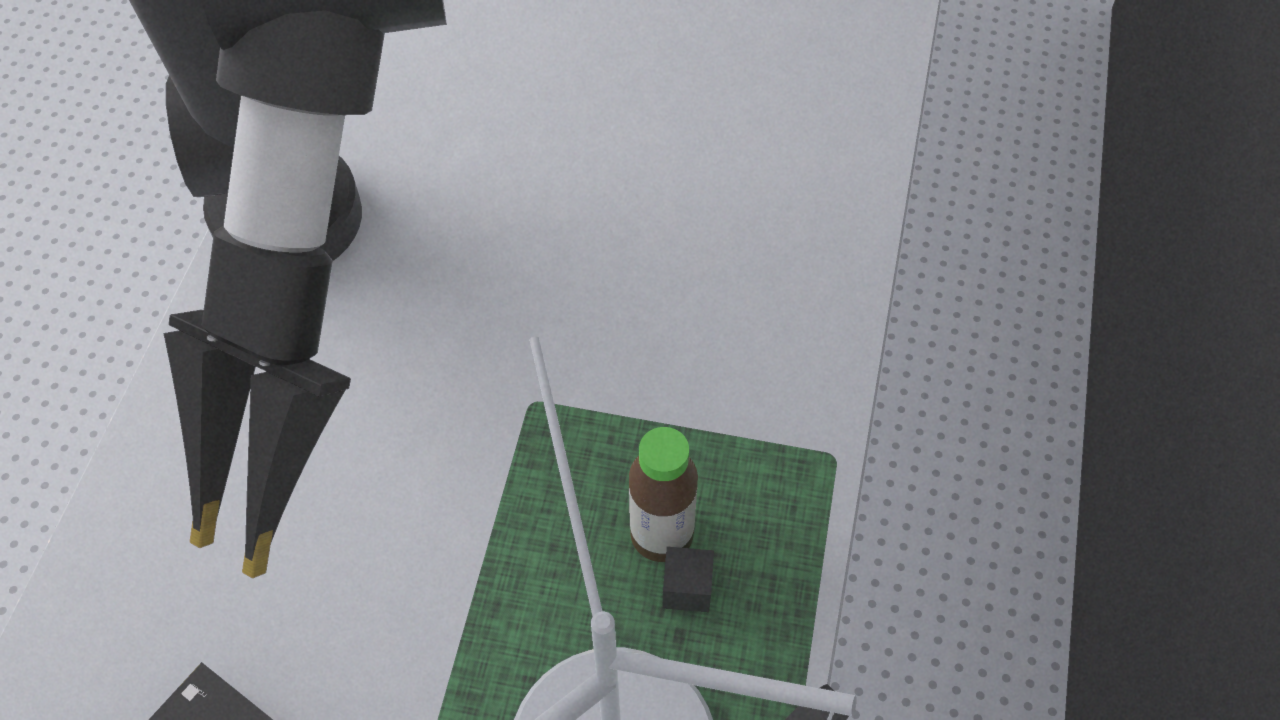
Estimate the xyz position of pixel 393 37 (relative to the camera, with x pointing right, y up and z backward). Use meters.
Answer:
(-0.213, 0.279, -1.124)

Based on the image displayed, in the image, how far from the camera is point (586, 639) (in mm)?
842

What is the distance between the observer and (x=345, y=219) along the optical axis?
3.221 feet

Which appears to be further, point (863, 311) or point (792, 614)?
point (863, 311)

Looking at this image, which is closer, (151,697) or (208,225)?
(151,697)

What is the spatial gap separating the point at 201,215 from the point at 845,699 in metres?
1.421

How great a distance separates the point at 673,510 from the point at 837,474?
15.5cm

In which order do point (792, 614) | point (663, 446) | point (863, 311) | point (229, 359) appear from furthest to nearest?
point (863, 311) → point (792, 614) → point (663, 446) → point (229, 359)

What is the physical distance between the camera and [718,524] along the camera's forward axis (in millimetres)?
883

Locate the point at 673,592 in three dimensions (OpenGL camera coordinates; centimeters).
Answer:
(2.1, -14.8, -82.6)

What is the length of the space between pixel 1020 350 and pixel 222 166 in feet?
3.611

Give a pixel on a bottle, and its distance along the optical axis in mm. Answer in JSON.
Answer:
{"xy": [662, 494], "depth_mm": 789}

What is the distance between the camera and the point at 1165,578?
1.164m

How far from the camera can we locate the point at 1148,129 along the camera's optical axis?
5.182 ft

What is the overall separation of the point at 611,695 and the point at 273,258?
0.287m

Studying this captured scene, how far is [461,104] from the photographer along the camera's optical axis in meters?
1.083

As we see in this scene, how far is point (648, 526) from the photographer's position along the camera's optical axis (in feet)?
2.706

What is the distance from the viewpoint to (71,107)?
1.890 meters
